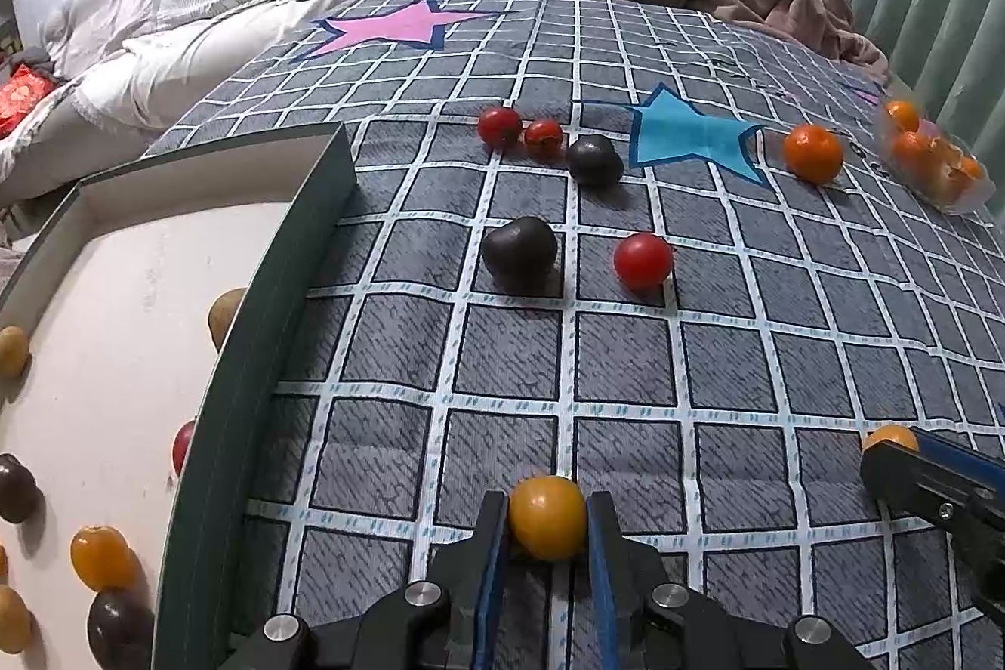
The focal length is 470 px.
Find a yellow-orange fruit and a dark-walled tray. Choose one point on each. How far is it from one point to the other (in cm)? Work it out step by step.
Yellow-orange fruit: at (548, 518), depth ≈ 10.9 cm
Dark-walled tray: at (242, 399), depth ≈ 11.9 cm
Difference across the image ≈ 9.6 cm
Depth difference = 11.9 - 10.9 = 1.0 cm
Total distance = sqrt(difference across the image^2 + depth difference^2) = sqrt(9.6^2 + 1.0^2) = 9.7 cm
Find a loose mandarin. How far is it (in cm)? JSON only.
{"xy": [812, 152], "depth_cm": 21.7}
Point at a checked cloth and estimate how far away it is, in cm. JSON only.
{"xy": [771, 339], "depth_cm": 16.8}
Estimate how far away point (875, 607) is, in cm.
11.6
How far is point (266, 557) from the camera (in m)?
0.112
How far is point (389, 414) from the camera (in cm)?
13.9
